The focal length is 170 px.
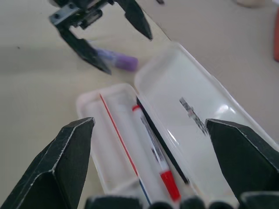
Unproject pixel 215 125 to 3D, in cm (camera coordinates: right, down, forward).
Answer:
(4.2, 1.1, 9.4)

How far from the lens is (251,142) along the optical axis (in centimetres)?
6.7

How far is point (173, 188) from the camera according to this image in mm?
191

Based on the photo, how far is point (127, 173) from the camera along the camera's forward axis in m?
0.201

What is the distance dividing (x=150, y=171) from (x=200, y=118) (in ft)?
0.281

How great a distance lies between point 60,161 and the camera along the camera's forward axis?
0.061 metres

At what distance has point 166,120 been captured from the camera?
0.233m

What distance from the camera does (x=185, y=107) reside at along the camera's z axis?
0.707 ft

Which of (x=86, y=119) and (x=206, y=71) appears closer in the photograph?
(x=86, y=119)

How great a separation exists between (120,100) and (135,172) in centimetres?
10.4

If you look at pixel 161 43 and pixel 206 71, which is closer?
pixel 206 71

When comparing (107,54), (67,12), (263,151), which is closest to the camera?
(263,151)

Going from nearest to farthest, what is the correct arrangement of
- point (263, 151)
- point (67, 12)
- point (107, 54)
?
point (263, 151) → point (67, 12) → point (107, 54)

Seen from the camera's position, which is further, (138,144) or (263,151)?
(138,144)

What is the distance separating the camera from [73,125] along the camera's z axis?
0.259 ft

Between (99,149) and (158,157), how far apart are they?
0.074m

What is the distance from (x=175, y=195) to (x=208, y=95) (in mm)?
117

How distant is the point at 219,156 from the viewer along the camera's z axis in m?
0.089

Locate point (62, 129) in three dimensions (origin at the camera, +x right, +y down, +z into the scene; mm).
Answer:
(-33, 11, 76)

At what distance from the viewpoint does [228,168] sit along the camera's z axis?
0.081 meters

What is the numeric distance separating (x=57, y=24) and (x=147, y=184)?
20.6 centimetres

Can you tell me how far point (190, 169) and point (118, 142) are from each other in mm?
93

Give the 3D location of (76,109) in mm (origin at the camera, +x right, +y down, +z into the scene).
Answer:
(-86, 7, 242)
